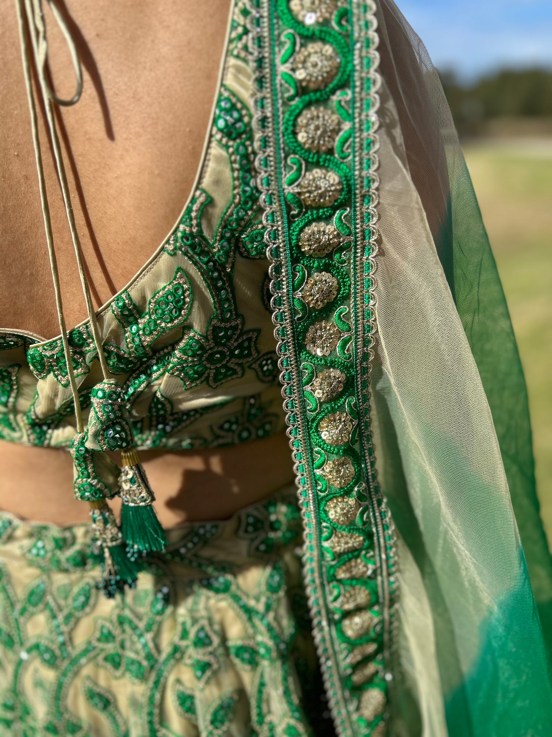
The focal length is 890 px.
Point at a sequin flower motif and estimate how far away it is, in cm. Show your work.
Pixel: (215, 353)
Opposite edges: (170, 373), (258, 334)
Size in pixels = sqrt((258 - 170)**2 + (373 - 334)**2) = 96 px
Real size ~ 5.2 cm
Depth = focal length * real size / size in pixels = 890 * 5.2 / 96 = 48.2 cm
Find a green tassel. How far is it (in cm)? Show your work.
Pixel: (138, 510)
Opposite edges: (128, 449), (146, 553)
Size in pixels = sqrt((146 - 128)**2 + (553 - 449)**2) = 106 px
Real size ~ 5.8 cm
Depth = focal length * real size / size in pixels = 890 * 5.8 / 106 = 48.7 cm
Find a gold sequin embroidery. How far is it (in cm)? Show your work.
Pixel: (316, 65)
Opposite edges: (304, 86), (329, 43)
Size in pixels = sqrt((329 - 304)**2 + (86 - 43)**2) = 50 px
Real size ~ 2.3 cm
Depth = focal length * real size / size in pixels = 890 * 2.3 / 50 = 40.9 cm
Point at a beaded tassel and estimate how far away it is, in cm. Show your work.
Pixel: (131, 473)
Opposite edges: (100, 383), (149, 550)
Size in pixels = sqrt((149 - 100)**2 + (550 - 383)**2) = 174 px
Real size ~ 9.5 cm
Depth = focal length * real size / size in pixels = 890 * 9.5 / 174 = 48.6 cm
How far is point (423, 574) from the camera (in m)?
0.55
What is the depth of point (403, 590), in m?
0.55
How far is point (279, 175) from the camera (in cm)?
43.3
